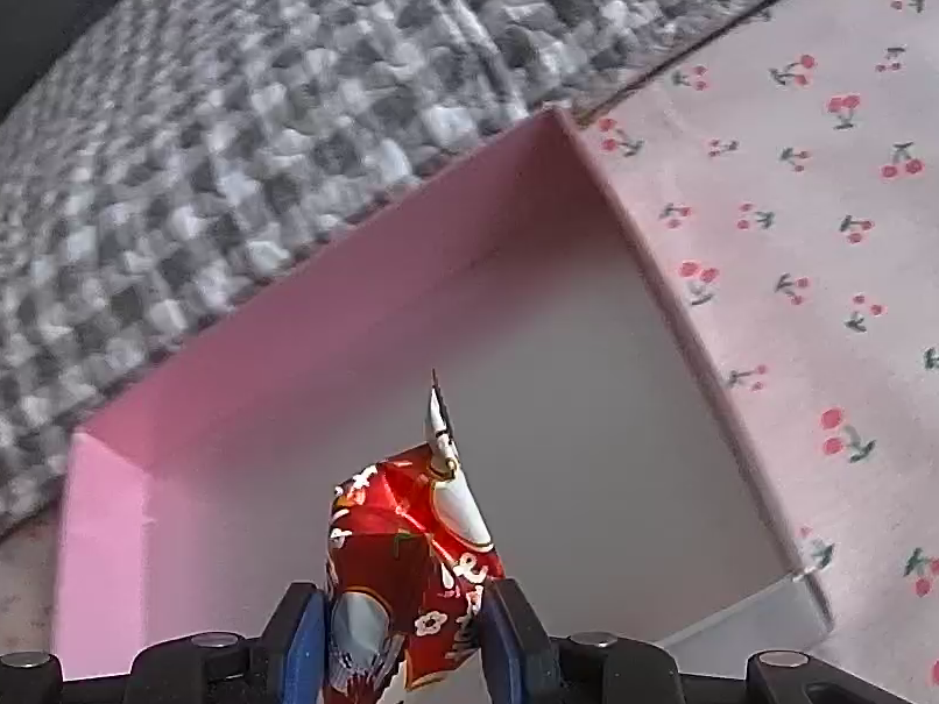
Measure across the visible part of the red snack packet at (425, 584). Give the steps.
Actual span ≈ 2.4 cm
Endpoints: (328, 582), (484, 586)
Span in pixels = √((484 - 328)² + (586 - 582)²) = 156 px
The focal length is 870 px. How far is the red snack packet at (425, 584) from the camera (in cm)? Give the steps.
Depth = focal length · actual span / span in pixels = 870 · 2.4 / 156 = 13.4 cm
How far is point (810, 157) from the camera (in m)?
0.26
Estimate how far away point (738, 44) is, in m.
0.29
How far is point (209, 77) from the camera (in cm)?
42.0
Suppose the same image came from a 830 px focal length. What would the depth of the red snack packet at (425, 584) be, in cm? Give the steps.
Depth = focal length · actual span / span in pixels = 830 · 2.4 / 156 = 12.8 cm
